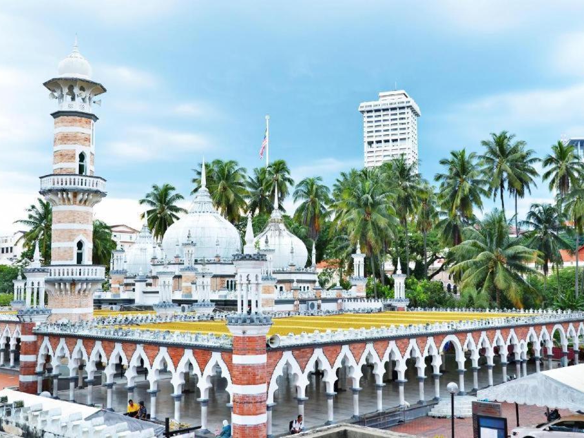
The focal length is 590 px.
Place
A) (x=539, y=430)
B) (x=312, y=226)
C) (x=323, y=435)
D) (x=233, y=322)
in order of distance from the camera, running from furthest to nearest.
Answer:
1. (x=312, y=226)
2. (x=233, y=322)
3. (x=539, y=430)
4. (x=323, y=435)

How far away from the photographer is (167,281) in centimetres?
4370

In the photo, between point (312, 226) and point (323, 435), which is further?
point (312, 226)

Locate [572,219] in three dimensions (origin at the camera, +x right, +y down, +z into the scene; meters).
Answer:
(26.85, 0.03, 56.29)

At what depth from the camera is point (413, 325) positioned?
3083cm

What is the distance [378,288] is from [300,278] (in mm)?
11499

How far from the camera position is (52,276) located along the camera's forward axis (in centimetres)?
3711

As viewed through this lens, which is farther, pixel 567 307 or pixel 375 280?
pixel 375 280

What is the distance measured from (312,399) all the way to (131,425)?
1602 centimetres

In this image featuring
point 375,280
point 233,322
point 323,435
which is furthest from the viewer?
point 375,280

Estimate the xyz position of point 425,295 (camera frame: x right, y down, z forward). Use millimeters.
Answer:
(13278, 7621, 58807)

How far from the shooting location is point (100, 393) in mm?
36617

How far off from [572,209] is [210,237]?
111 feet

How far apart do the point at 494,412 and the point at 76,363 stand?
23.3 m

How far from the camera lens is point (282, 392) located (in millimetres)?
36296

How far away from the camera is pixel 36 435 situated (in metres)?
19.3

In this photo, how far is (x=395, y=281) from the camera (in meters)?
53.1

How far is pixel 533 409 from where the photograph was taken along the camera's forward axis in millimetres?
30426

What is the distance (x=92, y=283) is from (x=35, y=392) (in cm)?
713

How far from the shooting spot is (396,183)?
6643 centimetres

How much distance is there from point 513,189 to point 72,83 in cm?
4406

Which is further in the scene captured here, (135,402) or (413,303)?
(413,303)

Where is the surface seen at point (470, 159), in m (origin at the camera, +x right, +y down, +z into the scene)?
(18.87, -6.24, 62.34)
